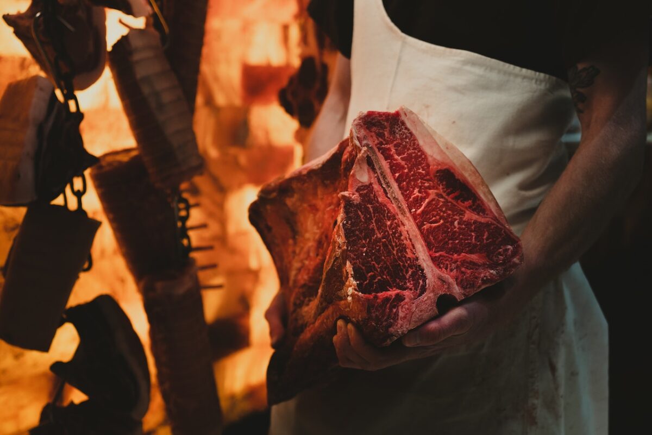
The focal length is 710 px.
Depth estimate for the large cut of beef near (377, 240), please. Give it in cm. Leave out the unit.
66.5
